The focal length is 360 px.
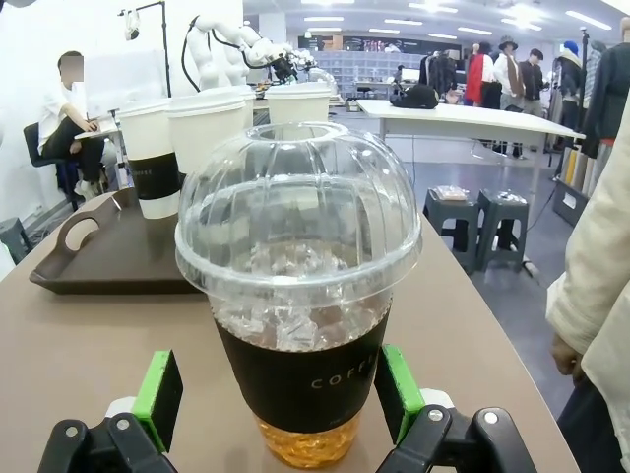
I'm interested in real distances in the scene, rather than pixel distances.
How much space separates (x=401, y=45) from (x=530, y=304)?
16.374 ft

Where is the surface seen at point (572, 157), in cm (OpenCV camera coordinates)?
(213.5, -73.5, 236.0)

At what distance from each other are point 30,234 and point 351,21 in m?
5.325

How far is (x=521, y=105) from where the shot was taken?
3.939 m

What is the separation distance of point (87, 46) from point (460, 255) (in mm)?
3646

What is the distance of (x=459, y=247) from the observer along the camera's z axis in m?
1.980

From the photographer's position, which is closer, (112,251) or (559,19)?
(112,251)

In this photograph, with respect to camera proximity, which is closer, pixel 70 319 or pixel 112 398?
pixel 112 398

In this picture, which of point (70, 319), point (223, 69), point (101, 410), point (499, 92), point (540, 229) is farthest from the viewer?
point (499, 92)

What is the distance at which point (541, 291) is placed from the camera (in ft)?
5.652

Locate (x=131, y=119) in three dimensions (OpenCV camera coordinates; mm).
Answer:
(-247, -169, 414)

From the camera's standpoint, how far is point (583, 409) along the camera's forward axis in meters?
0.293

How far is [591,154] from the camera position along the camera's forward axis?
1.965 m

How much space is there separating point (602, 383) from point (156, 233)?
0.561 m

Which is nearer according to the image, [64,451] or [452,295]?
[64,451]

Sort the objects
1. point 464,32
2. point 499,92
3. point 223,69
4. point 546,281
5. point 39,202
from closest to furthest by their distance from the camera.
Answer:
point 546,281 → point 223,69 → point 39,202 → point 499,92 → point 464,32

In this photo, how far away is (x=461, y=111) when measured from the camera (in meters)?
1.694

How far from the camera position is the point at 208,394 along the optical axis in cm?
23.0

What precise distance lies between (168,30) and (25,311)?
7.740ft

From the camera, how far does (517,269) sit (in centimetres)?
191.9

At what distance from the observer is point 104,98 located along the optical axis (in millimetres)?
1783

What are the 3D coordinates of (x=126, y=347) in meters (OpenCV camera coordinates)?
(-0.162, 0.087, 0.268)

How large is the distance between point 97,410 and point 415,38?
6.215 metres
